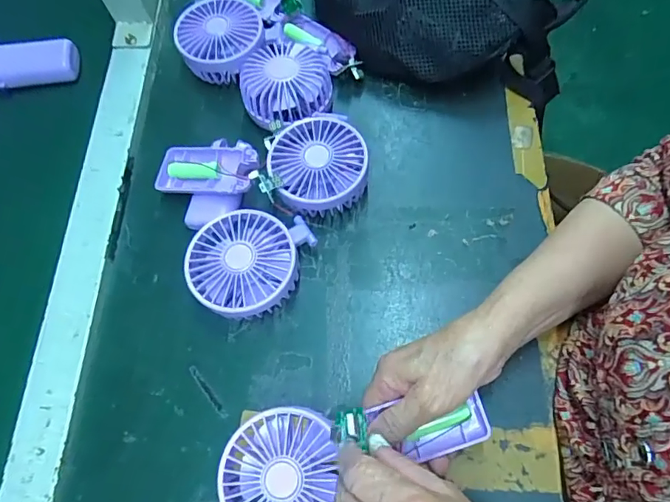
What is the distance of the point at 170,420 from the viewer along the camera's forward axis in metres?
0.38

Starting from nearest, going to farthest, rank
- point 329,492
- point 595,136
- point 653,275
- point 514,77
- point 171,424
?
point 653,275 → point 329,492 → point 171,424 → point 514,77 → point 595,136

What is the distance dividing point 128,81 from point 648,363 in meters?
0.53

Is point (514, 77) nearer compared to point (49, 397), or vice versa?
point (49, 397)

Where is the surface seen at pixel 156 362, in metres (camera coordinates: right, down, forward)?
(-0.144, 0.091, 0.399)

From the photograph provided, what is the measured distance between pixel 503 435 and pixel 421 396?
98 millimetres

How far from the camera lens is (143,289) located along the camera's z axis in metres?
0.43

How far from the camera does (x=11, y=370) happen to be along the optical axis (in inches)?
21.86

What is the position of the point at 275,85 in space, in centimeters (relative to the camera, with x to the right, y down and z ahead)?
(-5.4, -15.4, 44.3)

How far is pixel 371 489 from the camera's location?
0.24m

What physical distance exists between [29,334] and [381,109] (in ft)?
1.54

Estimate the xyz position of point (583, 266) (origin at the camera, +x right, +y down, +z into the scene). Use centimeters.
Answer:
(17.5, 1.1, 31.6)

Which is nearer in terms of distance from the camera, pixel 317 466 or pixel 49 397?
pixel 317 466

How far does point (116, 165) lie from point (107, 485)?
279 mm

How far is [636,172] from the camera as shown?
1.101 feet

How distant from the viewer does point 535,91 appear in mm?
476

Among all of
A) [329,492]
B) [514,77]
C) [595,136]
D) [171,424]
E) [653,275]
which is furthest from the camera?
[595,136]

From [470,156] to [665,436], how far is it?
0.29m

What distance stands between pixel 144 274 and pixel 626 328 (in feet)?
1.25

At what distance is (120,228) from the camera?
0.45 meters

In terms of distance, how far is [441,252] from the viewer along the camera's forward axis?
0.41 metres

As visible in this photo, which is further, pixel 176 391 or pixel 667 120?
pixel 667 120

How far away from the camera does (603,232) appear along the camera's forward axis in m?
0.32
